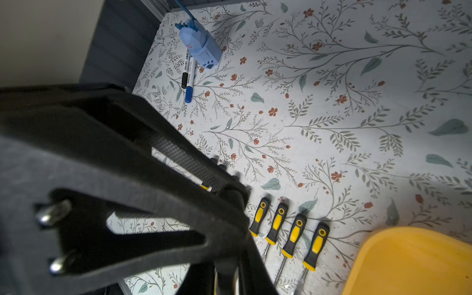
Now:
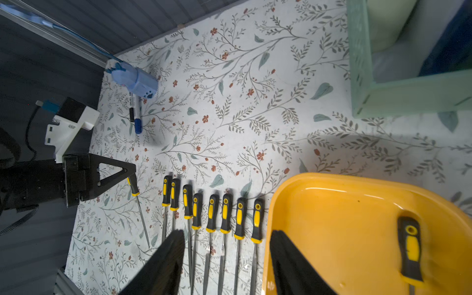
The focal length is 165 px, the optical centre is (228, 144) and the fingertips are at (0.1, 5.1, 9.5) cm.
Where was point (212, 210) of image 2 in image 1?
[260, 214]
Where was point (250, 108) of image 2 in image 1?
[337, 118]
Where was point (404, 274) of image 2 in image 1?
out of view
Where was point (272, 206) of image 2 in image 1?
[362, 256]
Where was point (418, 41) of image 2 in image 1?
out of view
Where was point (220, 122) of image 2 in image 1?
[291, 122]
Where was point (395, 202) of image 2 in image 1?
out of view
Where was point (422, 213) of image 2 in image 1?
out of view
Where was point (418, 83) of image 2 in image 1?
out of view
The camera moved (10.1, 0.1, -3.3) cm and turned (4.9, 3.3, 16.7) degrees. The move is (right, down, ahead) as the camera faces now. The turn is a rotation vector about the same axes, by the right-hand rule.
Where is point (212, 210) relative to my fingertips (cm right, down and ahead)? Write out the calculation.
In image 1: (260, 214)
Lens distortion: small
Without the rotation = (260, 214) rotated by (-4.9, -3.3, -16.7) degrees = (273, 219)
Shift in x = 273 - 212 = 61 px
Pixels from centre = 273 - 228 = 45 px
Depth = (focal length × move right - pixels from centre × move ahead) / shift = (165 × 10.1 - 45 × (-3.3)) / 61 = (1666.5 - (-148.5)) / 61 = 1815 / 61 = 29.8 cm
Right of the camera ≈ -3.0 cm
Down from the camera ≈ 11.1 cm
Offset = (right, down, depth) - fingertips = (-3.0, 11.1, 29.8) - (0.1, 5.1, 9.5) = (-3.1, 6.0, 20.3) cm
If I closed now, would that point be between the fingertips? no
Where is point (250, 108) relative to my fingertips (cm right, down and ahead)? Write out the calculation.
In image 1: (337, 118)
Lens distortion: small
Without the rotation = (337, 118) rotated by (-4.9, -3.3, -16.7) degrees = (313, 105)
Shift in x = 313 - 250 = 63 px
Pixels from centre = 313 - 228 = 85 px
Depth = (focal length × move right - pixels from centre × move ahead) / shift = (165 × 10.1 - 85 × (-3.3)) / 63 = (1666.5 - (-280.5)) / 63 = 1947 / 63 = 30.9 cm
Right of the camera ≈ 4.1 cm
Down from the camera ≈ -6.4 cm
Offset = (right, down, depth) - fingertips = (4.1, -6.4, 30.9) - (0.1, 5.1, 9.5) = (4.0, -11.5, 21.4) cm
If I closed now, would that point be between the fingertips? no
